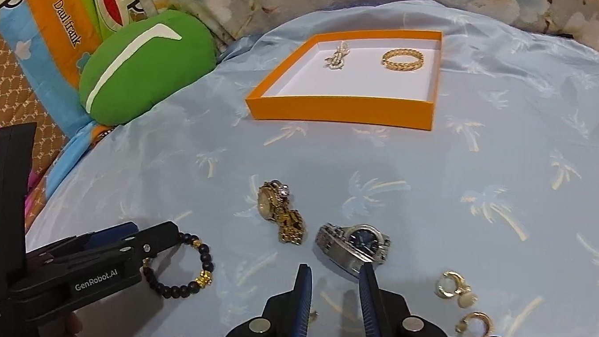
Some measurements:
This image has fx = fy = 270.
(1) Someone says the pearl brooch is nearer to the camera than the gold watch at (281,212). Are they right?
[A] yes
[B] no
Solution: B
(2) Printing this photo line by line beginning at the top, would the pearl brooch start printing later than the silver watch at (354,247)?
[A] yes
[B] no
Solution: B
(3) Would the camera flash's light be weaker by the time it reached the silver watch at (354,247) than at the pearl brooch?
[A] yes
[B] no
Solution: B
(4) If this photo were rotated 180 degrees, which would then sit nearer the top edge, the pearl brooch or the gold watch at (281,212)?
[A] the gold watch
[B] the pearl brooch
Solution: A
